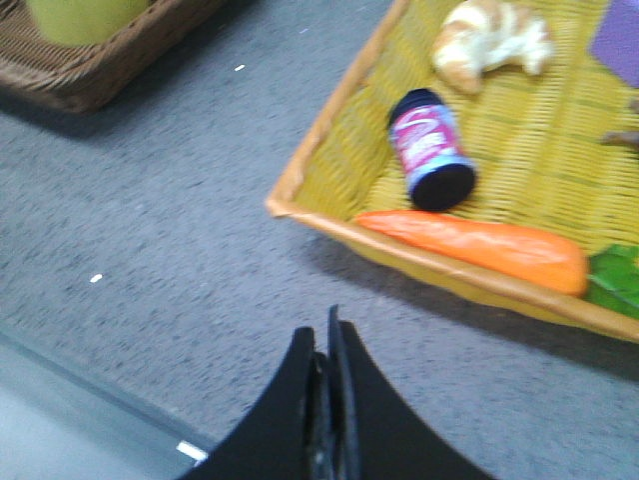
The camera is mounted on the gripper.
**Range to the carrot in meters? Use a full sentence.**
Measured from the camera, the carrot is 0.298 m away.

**Length of the small jar in meters? Use a full sentence.**
Physically, the small jar is about 0.090 m in length.

**Quick one: is the small jar under 0.08 m wide?**
Yes.

